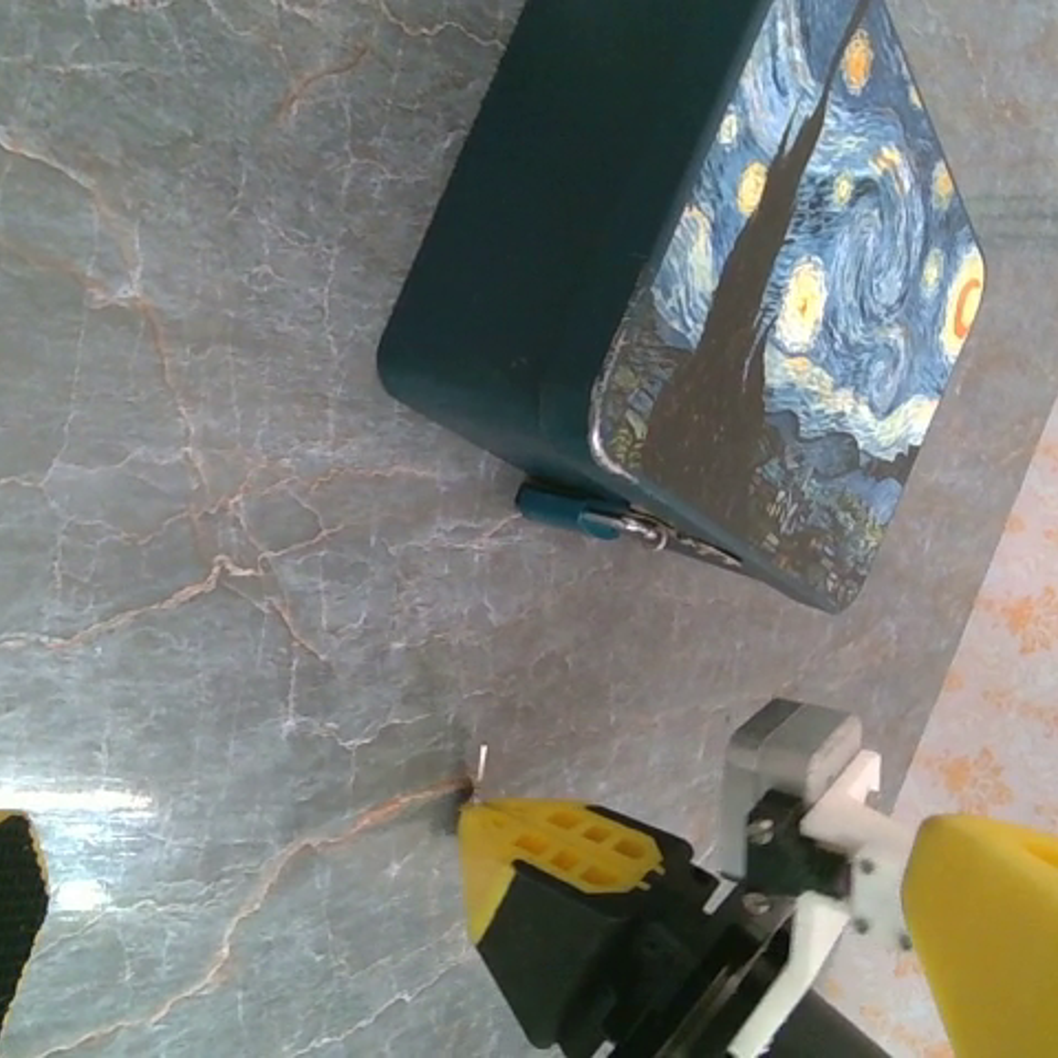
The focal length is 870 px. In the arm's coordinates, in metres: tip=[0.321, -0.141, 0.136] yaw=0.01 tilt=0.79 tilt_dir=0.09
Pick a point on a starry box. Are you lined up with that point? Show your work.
Starry box: at (688, 296)
Where the gripper would land if lowered straight down: (42, 540)
Gap right in the image ≈ 0.111 m
Gap up in the image ≈ 0.042 m
Image right, in the arm's axes = (cos(yaw), sin(yaw)) = (cos(0.01), sin(0.01)) = (1.000, 0.010)
Image up, in the arm's axes = (-sin(yaw), cos(yaw)) = (-0.010, 1.000)
Move = gap right * image right + gap up * image up = 0.111 * (1.000, 0.010) + 0.042 * (-0.010, 1.000) = (0.111, 0.043) m
Target = tip + move = (0.321, -0.141) + (0.111, 0.043) = (0.432, -0.098) m
Length of the move = sqrt(0.111^2 + 0.043^2) = 0.119 m
Lined up (within 0.02 m)? 0.119 >= 0.02, so no
